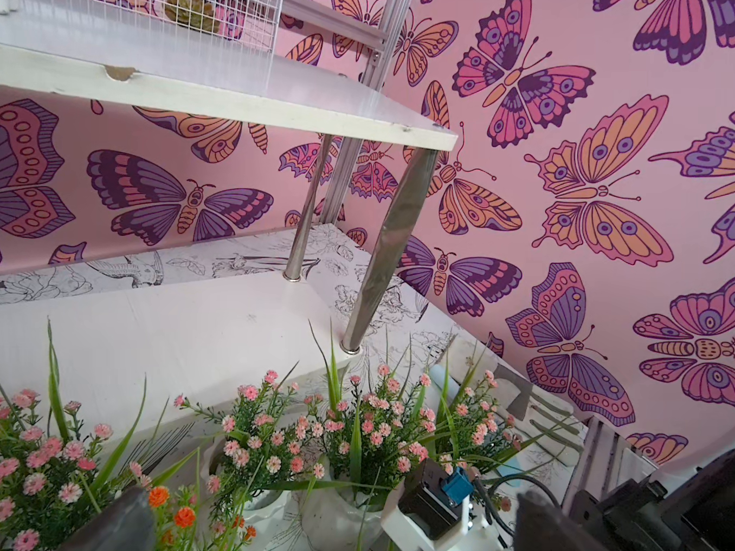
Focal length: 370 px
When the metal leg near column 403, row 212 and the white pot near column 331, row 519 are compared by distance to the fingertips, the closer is the white pot.
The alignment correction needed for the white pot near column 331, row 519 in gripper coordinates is 0.1 inches to the left and 9.3 inches down.
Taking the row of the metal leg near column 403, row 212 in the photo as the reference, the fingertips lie below it.
